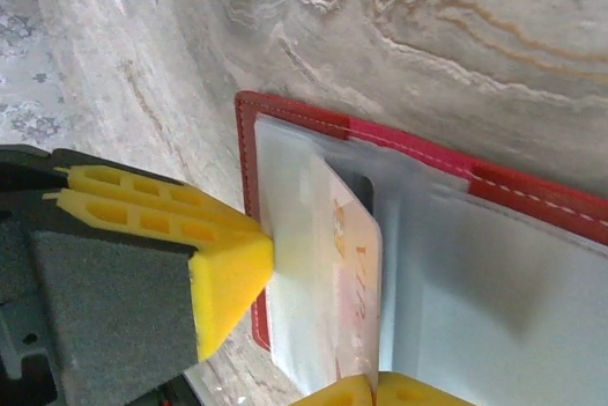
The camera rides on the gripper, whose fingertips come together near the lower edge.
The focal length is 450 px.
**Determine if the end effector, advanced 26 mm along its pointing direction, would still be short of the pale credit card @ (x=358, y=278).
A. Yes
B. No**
B

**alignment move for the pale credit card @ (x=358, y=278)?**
3 mm to the left, 19 mm up

